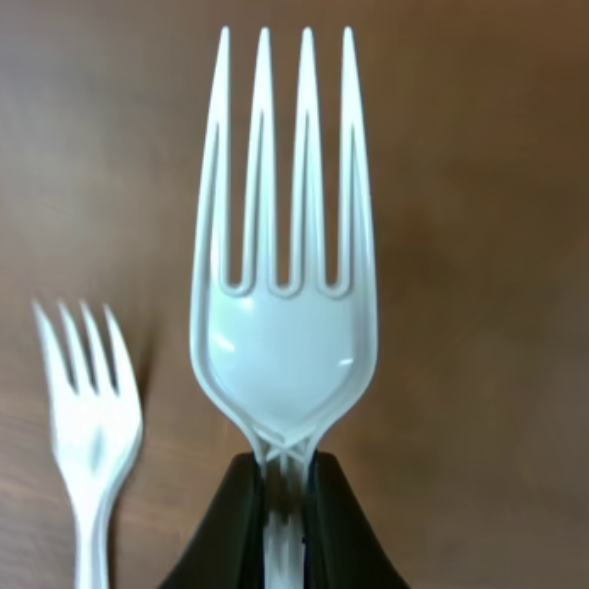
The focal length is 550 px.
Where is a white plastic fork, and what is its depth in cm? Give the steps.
Pixel: (94, 401)
Opposite edges: (53, 447), (140, 436)
Size in the image = √((140 − 53)² + (447 − 436)²) = 88 px
Physical size ≈ 2.8 cm
Depth = focal length × physical size / size in the image = 550 × 2.8 / 88 = 17.5 cm
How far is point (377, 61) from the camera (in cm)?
17.0
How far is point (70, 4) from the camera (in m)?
0.164
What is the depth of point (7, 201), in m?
0.168
